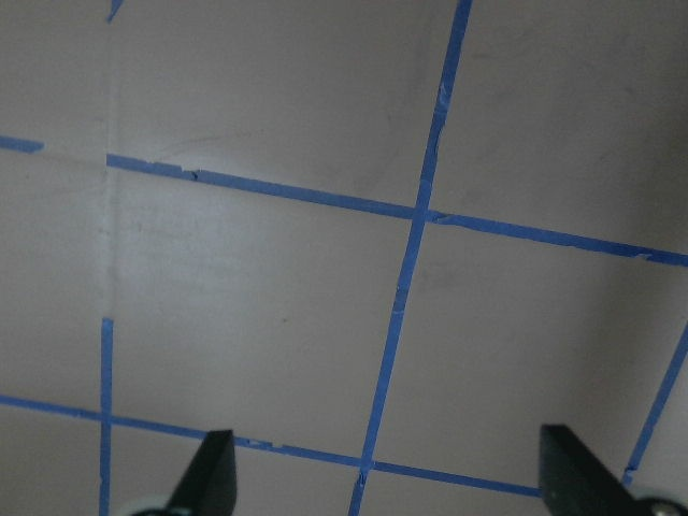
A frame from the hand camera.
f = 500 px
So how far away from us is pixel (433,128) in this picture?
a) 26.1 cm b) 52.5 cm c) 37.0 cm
c)
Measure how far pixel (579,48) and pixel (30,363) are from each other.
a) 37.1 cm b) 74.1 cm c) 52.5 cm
c)
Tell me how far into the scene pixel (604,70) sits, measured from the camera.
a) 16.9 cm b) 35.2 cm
b)
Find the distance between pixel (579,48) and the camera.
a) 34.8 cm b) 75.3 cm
a)
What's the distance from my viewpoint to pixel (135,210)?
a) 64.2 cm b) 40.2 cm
b)
